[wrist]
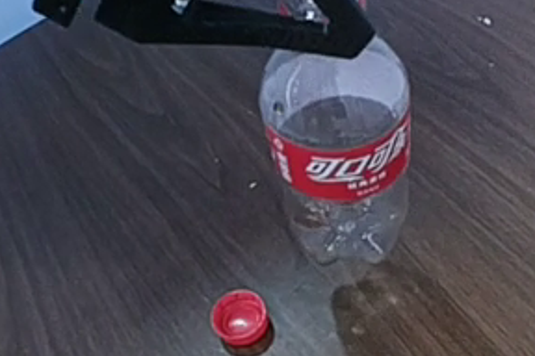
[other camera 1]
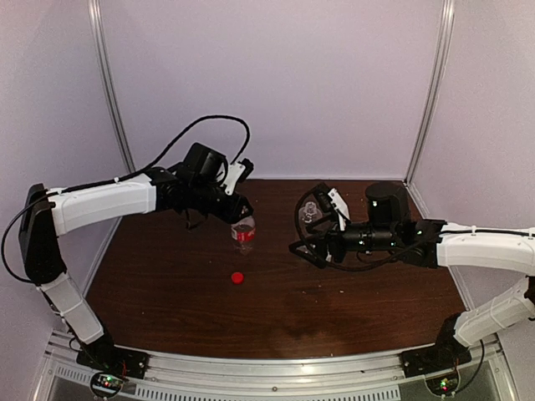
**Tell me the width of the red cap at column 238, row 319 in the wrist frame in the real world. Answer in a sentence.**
The width across the red cap at column 238, row 319 in the wrist frame works out to 0.032 m.

